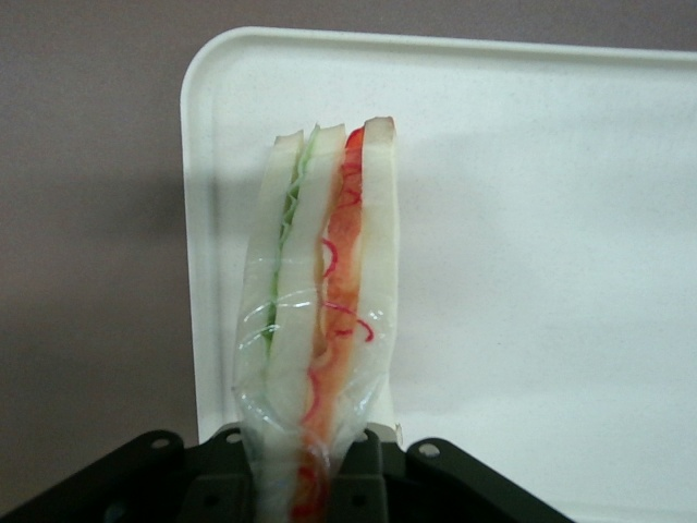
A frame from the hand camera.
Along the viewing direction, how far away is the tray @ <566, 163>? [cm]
Roughly 20.2 cm from the viewpoint.
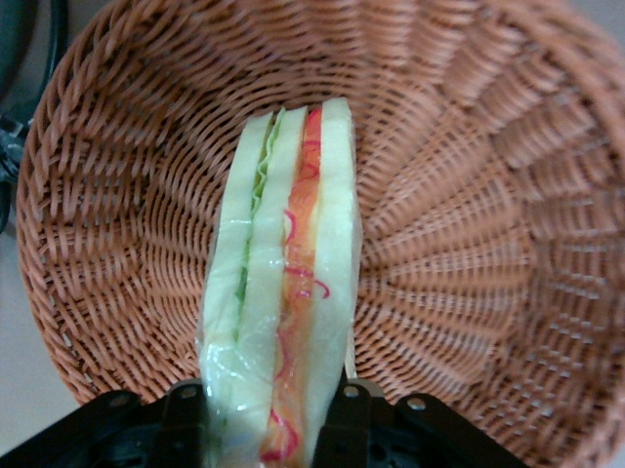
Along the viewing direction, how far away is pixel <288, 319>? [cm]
Roughly 12.4 cm from the viewpoint.
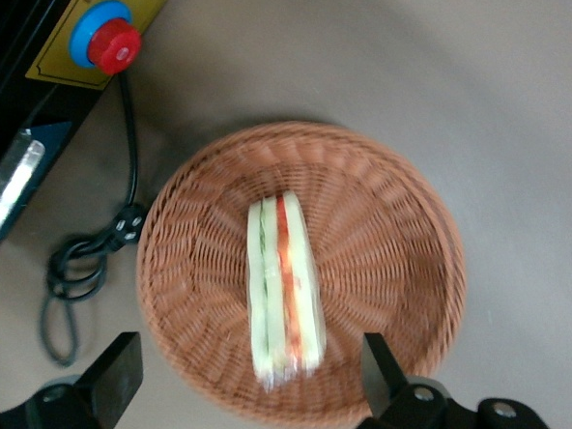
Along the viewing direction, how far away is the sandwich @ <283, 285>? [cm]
Roughly 29.7 cm from the viewpoint.
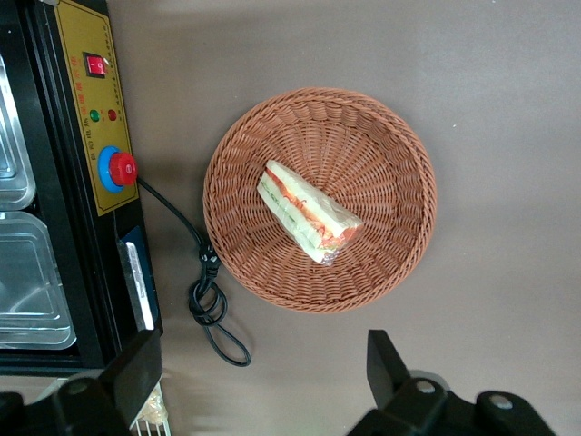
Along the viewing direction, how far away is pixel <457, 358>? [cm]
Roughly 55.3 cm from the viewpoint.
